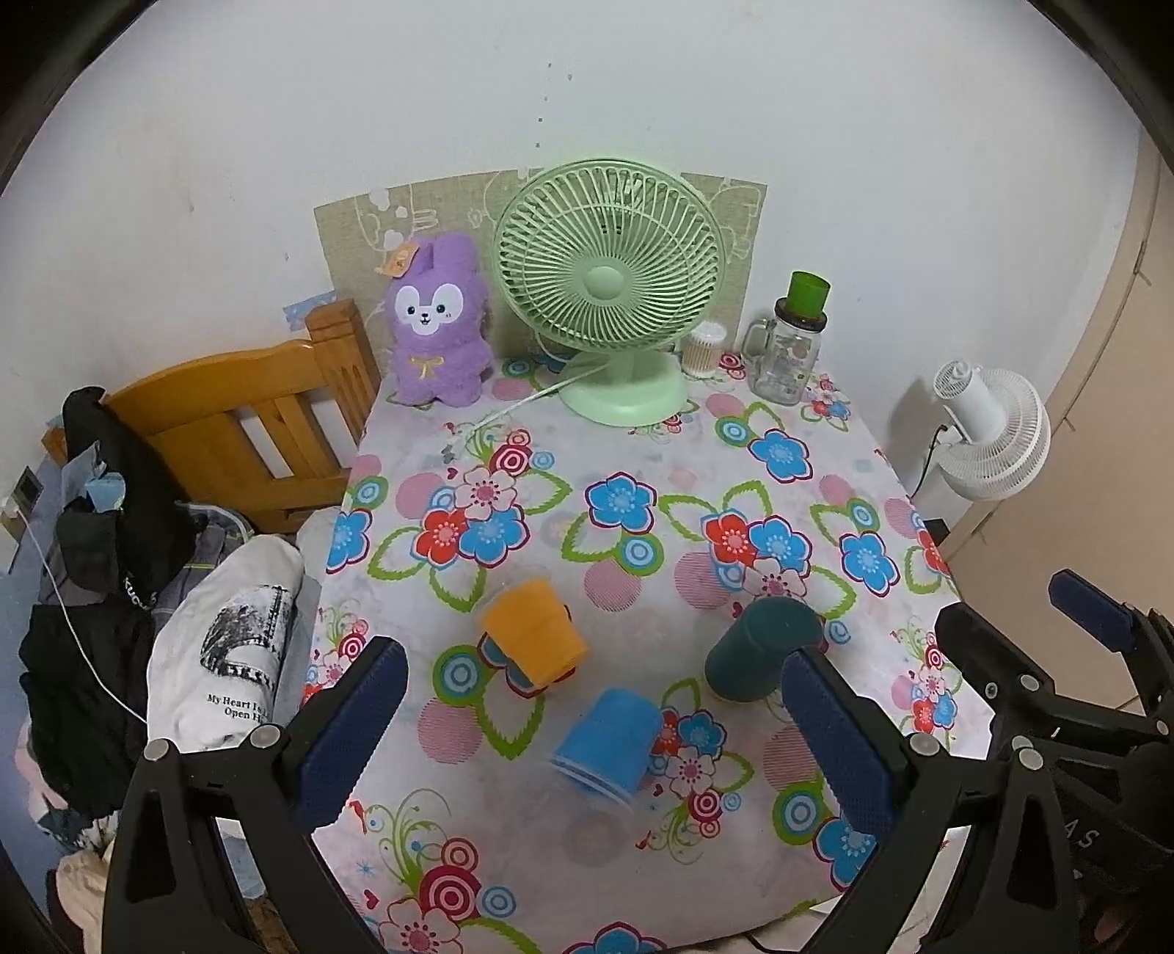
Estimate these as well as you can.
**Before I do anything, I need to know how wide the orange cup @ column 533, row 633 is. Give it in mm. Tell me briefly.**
60 millimeters

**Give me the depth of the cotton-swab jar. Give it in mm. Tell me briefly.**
About 579 millimeters.

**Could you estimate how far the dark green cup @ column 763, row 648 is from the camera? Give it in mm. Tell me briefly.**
Maybe 271 millimeters.

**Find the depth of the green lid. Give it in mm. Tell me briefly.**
Its depth is about 465 millimeters.

